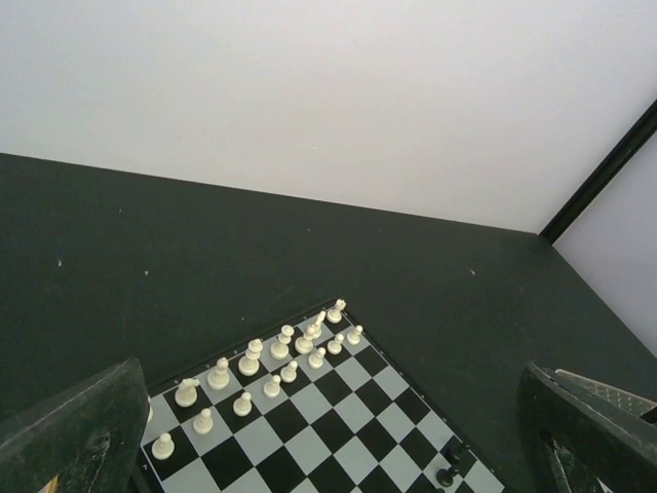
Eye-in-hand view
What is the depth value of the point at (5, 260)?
403 millimetres, roughly.
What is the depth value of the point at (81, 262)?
432 millimetres, roughly.
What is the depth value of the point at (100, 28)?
469 millimetres, roughly.
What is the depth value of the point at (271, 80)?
559 millimetres, roughly.
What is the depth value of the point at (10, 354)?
337 millimetres, roughly.
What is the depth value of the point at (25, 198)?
474 millimetres, roughly.
